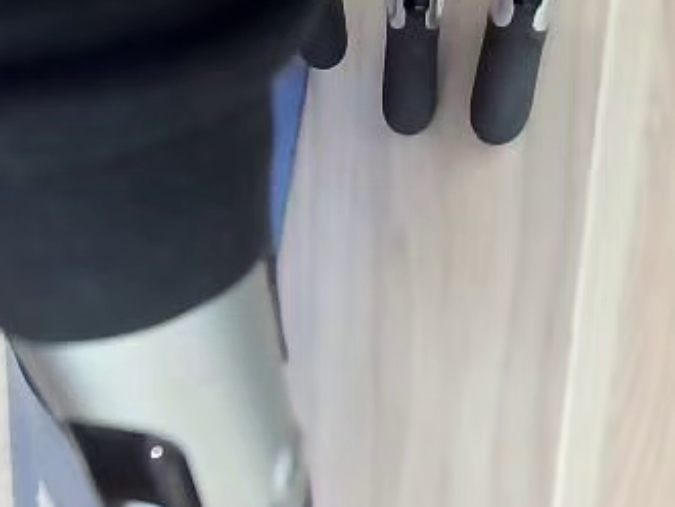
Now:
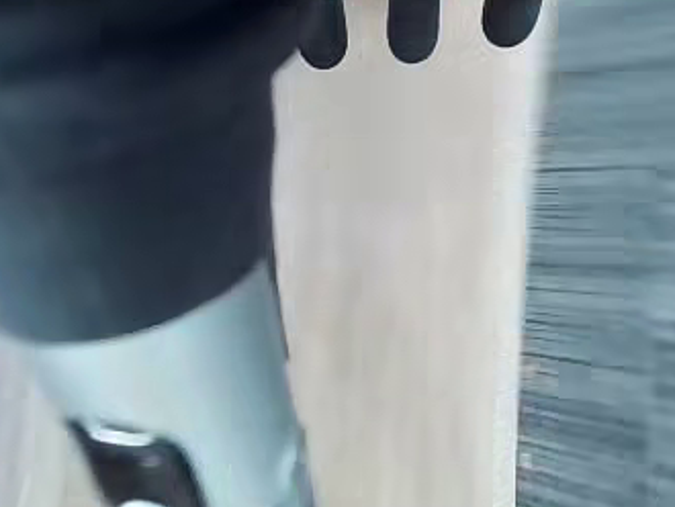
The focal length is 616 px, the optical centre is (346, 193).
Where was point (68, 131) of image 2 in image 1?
on the gripper
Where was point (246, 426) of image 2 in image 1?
on the gripper
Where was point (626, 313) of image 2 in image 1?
out of view
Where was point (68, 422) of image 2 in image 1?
on the gripper
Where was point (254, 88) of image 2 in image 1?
on the gripper
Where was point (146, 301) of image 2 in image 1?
on the gripper
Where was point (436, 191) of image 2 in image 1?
out of view
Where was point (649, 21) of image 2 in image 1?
out of view
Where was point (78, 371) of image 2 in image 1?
on the gripper
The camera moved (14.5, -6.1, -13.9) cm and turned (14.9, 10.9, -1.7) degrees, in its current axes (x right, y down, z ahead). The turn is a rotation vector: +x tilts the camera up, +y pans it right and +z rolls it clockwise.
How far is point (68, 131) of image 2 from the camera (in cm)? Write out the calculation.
Match in image 1: it moves with the camera, so can't triangulate
Depth by eye: about 5.0 cm
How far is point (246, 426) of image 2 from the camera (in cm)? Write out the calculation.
Match in image 1: it moves with the camera, so can't triangulate
Depth by eye: about 6.8 cm
